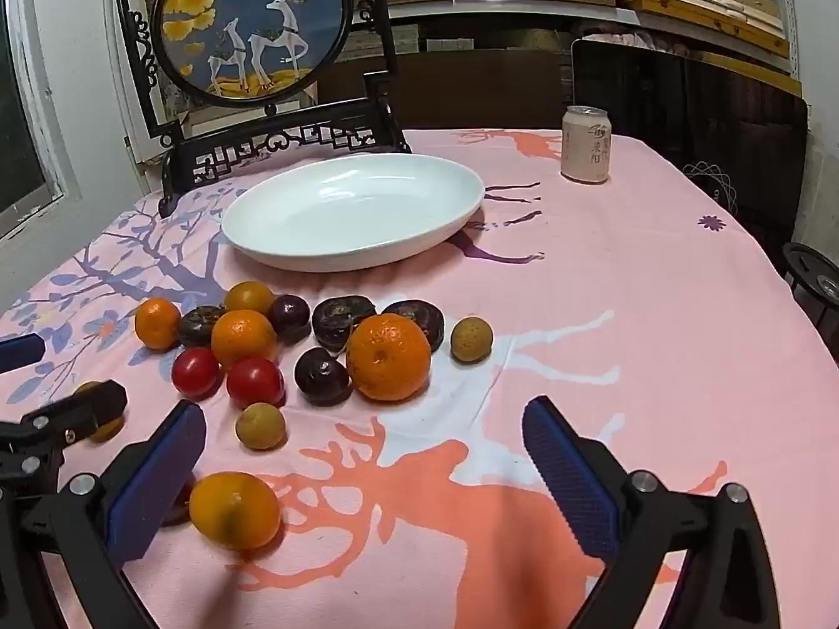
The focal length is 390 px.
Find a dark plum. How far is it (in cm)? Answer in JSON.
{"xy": [320, 376], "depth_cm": 19.9}
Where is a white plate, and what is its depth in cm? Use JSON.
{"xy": [355, 212], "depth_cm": 40.0}
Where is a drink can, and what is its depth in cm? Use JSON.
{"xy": [584, 124], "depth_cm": 36.9}
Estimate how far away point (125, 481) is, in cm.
6.5
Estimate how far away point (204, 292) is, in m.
0.32
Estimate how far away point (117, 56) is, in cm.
104.1
